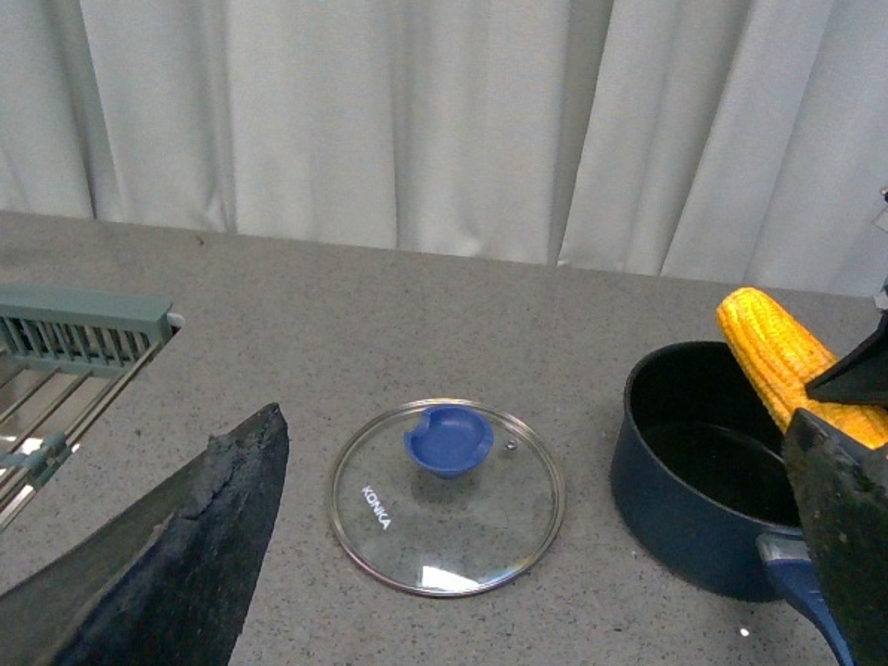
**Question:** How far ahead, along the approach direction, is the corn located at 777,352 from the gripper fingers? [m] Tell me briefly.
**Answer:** The axial distance from the jaws to the corn located at 777,352 is 0.209 m.

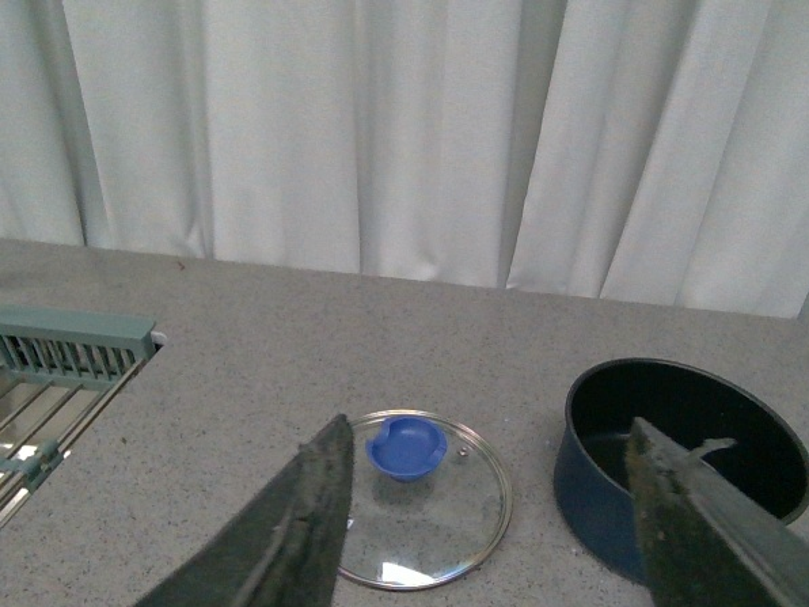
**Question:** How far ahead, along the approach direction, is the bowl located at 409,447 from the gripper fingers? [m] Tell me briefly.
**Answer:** The axial distance from the jaws to the bowl located at 409,447 is 0.236 m.

